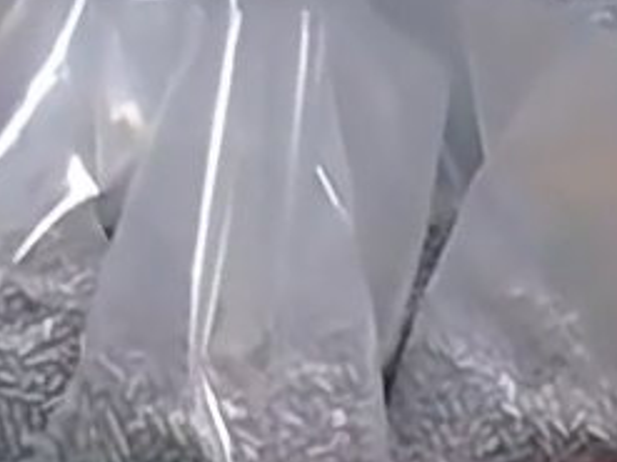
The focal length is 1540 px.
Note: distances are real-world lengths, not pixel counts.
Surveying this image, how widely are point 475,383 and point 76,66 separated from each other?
20.6 cm

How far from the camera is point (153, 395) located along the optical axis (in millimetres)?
533

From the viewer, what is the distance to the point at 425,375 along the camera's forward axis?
2.054 ft

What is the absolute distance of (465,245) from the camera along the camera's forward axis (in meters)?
0.633

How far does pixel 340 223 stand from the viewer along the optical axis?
0.560m

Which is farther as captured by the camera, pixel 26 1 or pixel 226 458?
pixel 26 1

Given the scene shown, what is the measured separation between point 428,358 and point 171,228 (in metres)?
0.125

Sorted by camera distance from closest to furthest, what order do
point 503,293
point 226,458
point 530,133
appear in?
1. point 226,458
2. point 530,133
3. point 503,293

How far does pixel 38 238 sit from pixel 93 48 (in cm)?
8.2

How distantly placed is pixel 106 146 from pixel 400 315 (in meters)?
0.146

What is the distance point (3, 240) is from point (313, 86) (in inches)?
6.43

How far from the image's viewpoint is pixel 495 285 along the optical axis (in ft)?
2.112

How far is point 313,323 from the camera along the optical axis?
0.574 meters

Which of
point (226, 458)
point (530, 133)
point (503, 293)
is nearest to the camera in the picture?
point (226, 458)

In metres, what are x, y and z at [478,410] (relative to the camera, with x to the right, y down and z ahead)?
(0.067, 0.071, 0.607)

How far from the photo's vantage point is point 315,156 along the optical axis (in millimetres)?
549

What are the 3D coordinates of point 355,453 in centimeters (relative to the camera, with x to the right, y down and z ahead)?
(1.7, 8.0, 55.0)

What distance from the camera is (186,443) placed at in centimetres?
52.1

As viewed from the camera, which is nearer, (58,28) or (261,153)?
(261,153)

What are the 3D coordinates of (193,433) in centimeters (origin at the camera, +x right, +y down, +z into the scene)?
(-3.9, 6.9, 52.1)

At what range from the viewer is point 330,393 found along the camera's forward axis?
21.59 inches

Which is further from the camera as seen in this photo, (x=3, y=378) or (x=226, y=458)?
(x=3, y=378)
